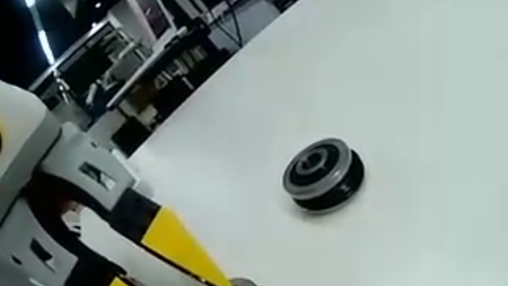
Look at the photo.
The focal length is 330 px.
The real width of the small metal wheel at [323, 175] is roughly 0.041 m.
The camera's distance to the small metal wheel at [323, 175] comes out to 0.166 m.
